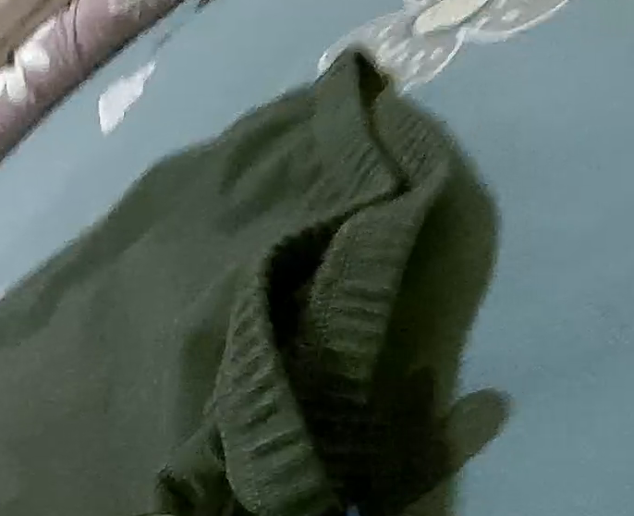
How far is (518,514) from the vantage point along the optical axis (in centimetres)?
14.9

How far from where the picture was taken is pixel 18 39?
0.855 m

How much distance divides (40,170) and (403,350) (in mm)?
546

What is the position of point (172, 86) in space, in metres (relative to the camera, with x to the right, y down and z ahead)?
(-0.119, -0.144, 0.553)

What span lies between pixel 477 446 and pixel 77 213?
38.1cm

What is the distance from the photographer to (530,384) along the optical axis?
0.172 m

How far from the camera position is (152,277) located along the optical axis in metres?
0.279

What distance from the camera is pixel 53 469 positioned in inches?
9.40

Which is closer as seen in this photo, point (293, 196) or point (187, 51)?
point (293, 196)

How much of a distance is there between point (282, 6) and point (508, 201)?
368 millimetres

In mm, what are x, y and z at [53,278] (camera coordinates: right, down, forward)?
(-150, 10, 374)

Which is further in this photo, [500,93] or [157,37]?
[157,37]

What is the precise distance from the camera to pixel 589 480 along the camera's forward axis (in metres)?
0.144

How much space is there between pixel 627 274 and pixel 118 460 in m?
0.171

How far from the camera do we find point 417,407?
18.5cm

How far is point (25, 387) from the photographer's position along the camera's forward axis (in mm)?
316

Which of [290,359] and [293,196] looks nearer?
[290,359]

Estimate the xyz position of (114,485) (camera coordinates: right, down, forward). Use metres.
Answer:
(-0.067, 0.074, 0.211)

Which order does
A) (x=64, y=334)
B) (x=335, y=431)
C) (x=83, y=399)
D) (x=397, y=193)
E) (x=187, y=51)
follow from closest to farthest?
(x=335, y=431), (x=397, y=193), (x=83, y=399), (x=64, y=334), (x=187, y=51)

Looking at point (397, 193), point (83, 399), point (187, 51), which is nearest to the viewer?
point (397, 193)

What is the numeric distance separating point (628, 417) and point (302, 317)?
82 mm

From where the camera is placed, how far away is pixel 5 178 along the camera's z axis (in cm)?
74.0

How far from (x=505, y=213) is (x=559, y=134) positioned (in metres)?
0.040
